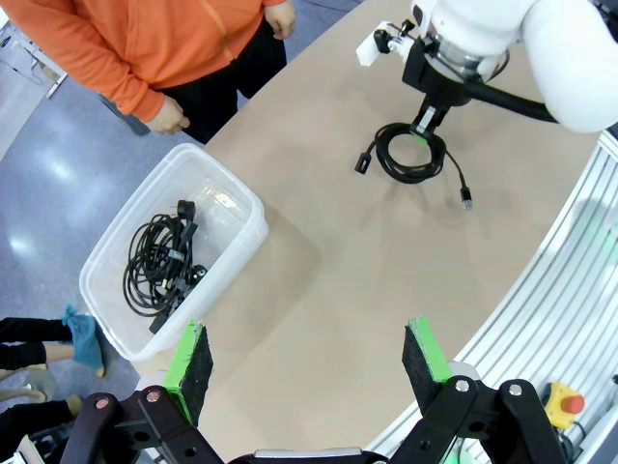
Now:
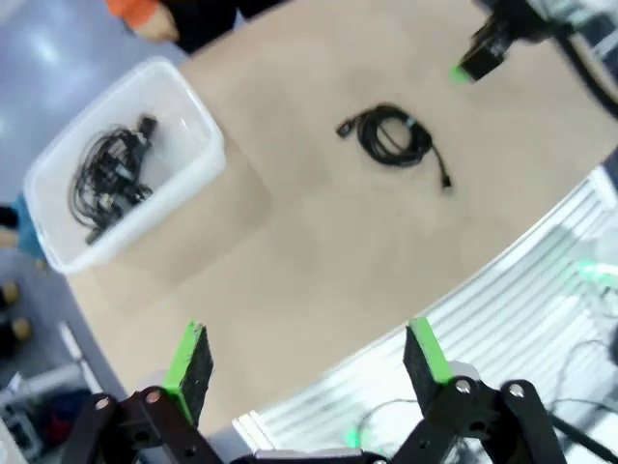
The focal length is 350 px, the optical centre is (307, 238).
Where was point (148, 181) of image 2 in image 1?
[199, 261]
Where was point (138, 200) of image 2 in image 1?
[196, 280]
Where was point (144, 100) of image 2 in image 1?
[179, 187]
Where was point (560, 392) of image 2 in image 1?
out of view
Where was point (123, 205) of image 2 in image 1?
[182, 287]
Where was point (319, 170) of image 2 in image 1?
[357, 213]
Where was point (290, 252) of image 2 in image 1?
[350, 295]
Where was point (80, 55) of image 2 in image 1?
[96, 167]
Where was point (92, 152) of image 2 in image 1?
[139, 245]
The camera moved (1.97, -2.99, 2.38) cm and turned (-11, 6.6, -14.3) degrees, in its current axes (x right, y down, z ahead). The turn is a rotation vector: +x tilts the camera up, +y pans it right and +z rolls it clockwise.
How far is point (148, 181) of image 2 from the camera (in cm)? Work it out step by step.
Same point in image 1: (199, 261)
Lens distortion: too large to triangulate
Depth by eye: about 55.2 cm
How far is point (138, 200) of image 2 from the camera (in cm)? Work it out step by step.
Same point in image 1: (196, 280)
Lens distortion: too large to triangulate
Depth by eye: about 49.8 cm
